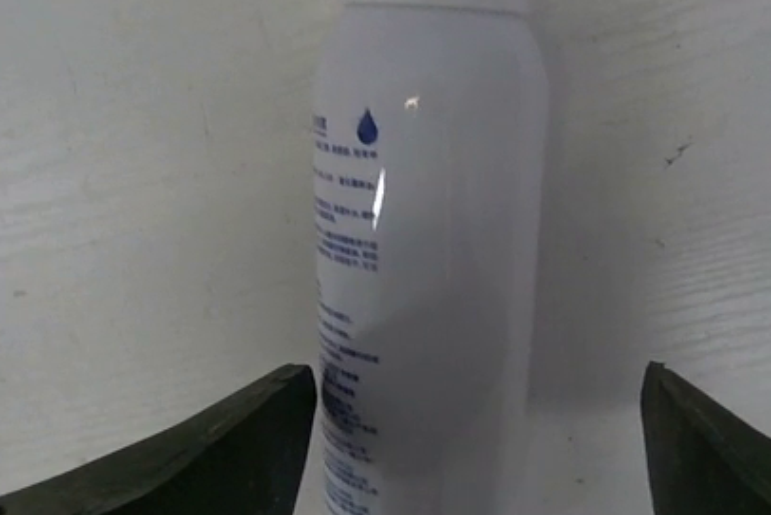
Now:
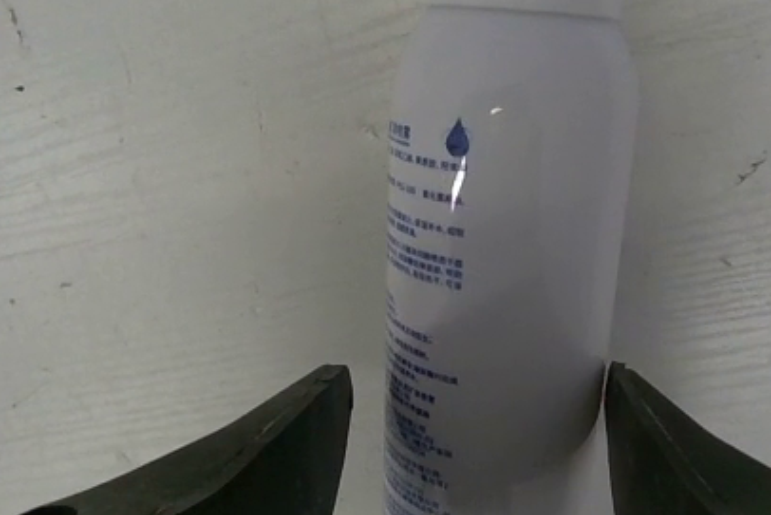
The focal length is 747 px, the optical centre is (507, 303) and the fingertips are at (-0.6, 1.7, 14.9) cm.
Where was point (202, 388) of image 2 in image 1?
[160, 391]
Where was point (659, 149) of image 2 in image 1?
[591, 137]
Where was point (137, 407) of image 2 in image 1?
[96, 413]
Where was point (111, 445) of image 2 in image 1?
[70, 452]
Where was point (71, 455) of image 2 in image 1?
[30, 464]
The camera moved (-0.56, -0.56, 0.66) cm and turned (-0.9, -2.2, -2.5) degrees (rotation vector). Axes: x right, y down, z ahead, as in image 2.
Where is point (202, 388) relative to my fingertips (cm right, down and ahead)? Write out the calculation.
Same point in image 1: (160, 391)
Lens distortion: small
With the camera's turn undone = (160, 391) rotated by (0.9, 2.2, 2.5) degrees = (192, 363)
Disparity in y = 363 - 388 = -25 px
Pixels from centre = 363 - 303 = 60 px
Depth = (focal length · move down - pixels from centre · move ahead) / disparity = (747 · (-0.56) - 60 · 0.66) / (-25) = (-418.32 - 39.6) / (-25) = -457.92 / (-25) = 18.3 cm
Right of the camera = (x - centre x) · depth / focal length = (202 - 507) · 18.3 / 747 = -7.5 cm
Down from the camera = (y - centre y) · depth / focal length = (388 - 303) · 18.3 / 747 = 2.1 cm
Offset = (right, down, depth) - fingertips = (-7.5, 2.1, 18.3) - (-0.6, 1.7, 14.9) = (-6.9, 0.4, 3.4) cm
Is that point where the fingertips would close? no
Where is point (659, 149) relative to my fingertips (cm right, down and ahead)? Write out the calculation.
Same point in image 1: (591, 137)
Lens distortion: small
With the camera's turn undone = (591, 137) rotated by (0.9, 2.2, 2.5) degrees = (628, 128)
Disparity in x = 628 - 659 = -31 px
Pixels from centre = 628 - 507 = 121 px
Depth = (focal length · move right - pixels from centre · move ahead) / disparity = (747 · (-0.56) - 121 · 0.66) / (-31) = (-418.32 - 79.86) / (-31) = -498.18 / (-31) = 16.1 cm
Right of the camera = (x - centre x) · depth / focal length = (659 - 507) · 16.1 / 747 = 3.3 cm
Down from the camera = (y - centre y) · depth / focal length = (149 - 303) · 16.1 / 747 = -3.3 cm
Offset = (right, down, depth) - fingertips = (3.3, -3.3, 16.1) - (-0.6, 1.7, 14.9) = (3.9, -5.0, 1.2) cm
Is that point where the fingertips would close? no
